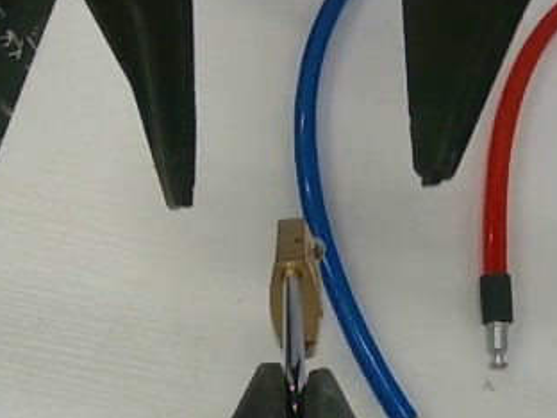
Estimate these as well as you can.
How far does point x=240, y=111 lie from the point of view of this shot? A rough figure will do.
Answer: The picture puts point x=240, y=111 at a depth of 15in.
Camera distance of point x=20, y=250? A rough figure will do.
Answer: In this image, the depth of point x=20, y=250 is roughly 13in.
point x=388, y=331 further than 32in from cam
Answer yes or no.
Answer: No.
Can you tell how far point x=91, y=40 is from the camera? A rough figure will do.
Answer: Seen from the camera, point x=91, y=40 lies at a depth of 15in.
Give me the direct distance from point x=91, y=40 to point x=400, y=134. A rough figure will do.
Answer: Point x=400, y=134 lies at a distance from point x=91, y=40 of about 7in.
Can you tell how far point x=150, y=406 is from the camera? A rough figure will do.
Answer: The distance between the lens and point x=150, y=406 is 12in.
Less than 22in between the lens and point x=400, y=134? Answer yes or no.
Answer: Yes.
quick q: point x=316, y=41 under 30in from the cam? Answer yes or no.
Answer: Yes.
